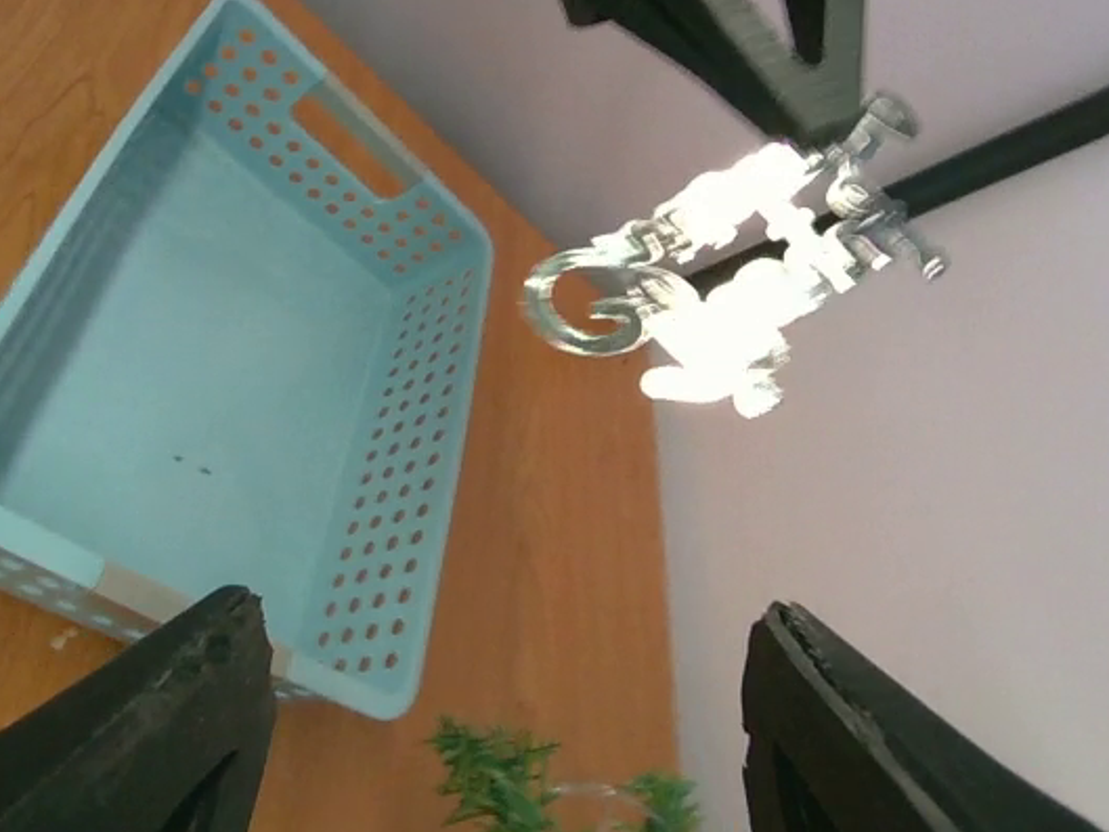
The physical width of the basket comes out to 21.1 centimetres.
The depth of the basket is 41.3 centimetres.
